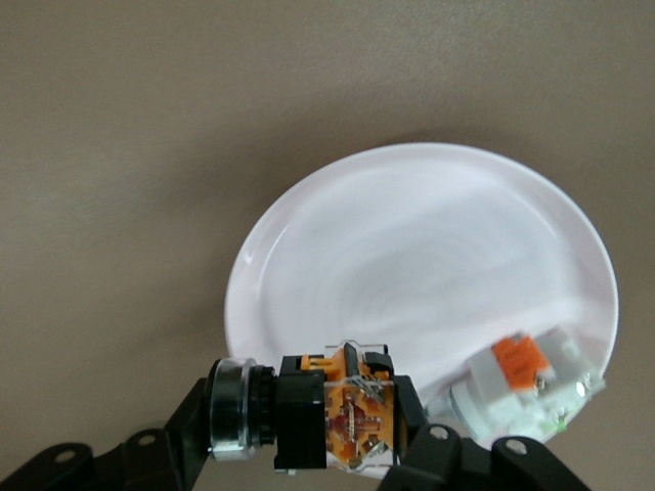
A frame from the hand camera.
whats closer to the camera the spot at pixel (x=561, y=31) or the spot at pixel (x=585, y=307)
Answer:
spot at pixel (x=561, y=31)
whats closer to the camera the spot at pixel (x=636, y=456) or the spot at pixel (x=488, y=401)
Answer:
spot at pixel (x=488, y=401)
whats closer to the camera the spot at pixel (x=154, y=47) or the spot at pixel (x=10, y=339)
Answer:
spot at pixel (x=154, y=47)
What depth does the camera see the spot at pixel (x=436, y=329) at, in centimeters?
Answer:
21.1
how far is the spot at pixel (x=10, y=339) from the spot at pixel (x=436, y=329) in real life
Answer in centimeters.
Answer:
25.3
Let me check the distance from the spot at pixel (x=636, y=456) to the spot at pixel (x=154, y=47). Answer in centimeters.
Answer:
34.0
